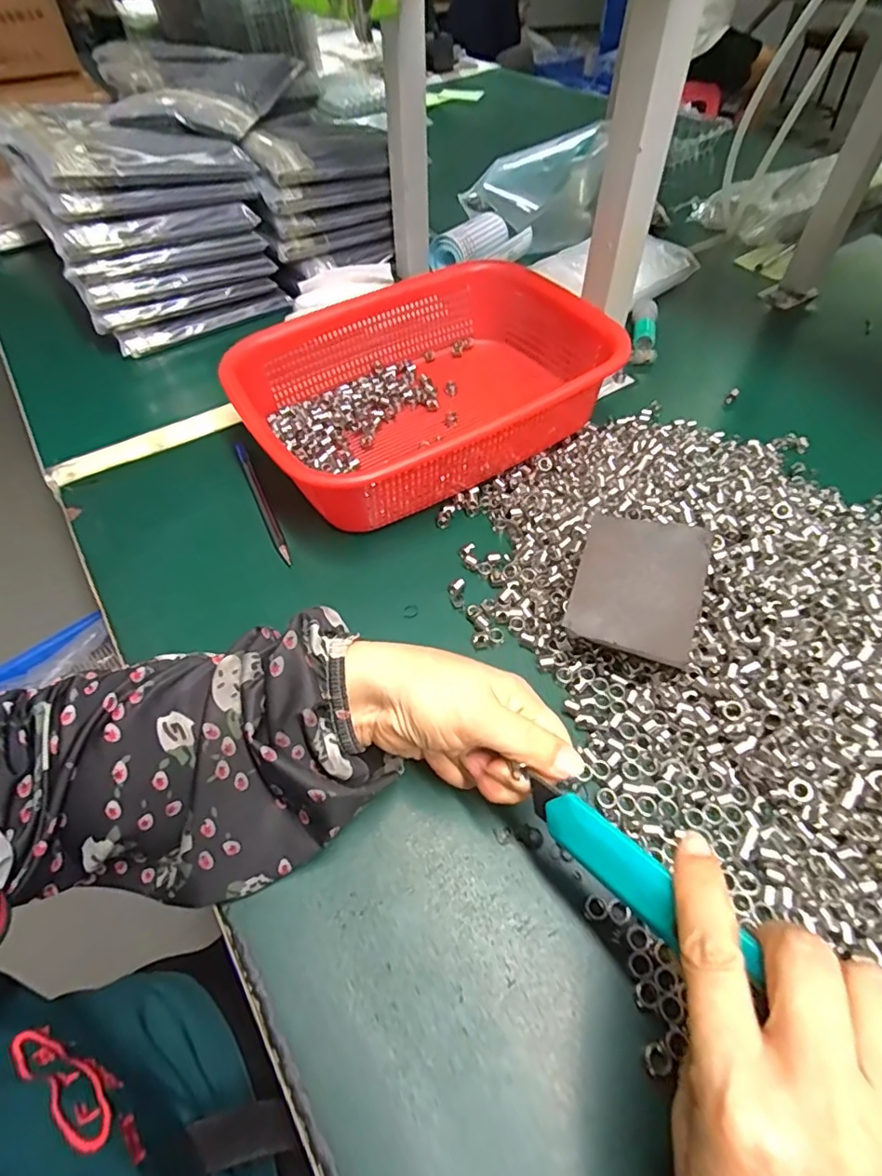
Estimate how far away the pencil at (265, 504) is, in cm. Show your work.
Edges: (236, 442), (290, 567)
Actual size across the line of sight ≈ 10.5 cm
Apparent size = √((290 − 236)² + (567 − 442)²) = 136 px
Focal length ≈ 560 px
Depth = focal length × actual size ÷ apparent size = 560 × 10.5 ÷ 136 = 43.2 cm
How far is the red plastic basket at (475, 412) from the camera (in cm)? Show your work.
Edges: (268, 457), (600, 309)
Actual size across the line of sight ≈ 29.6 cm
Apparent size = √((600 − 268)² + (457 − 309)²) = 363 px
Depth = focal length × actual size ÷ apparent size = 560 × 29.6 ÷ 363 = 45.7 cm
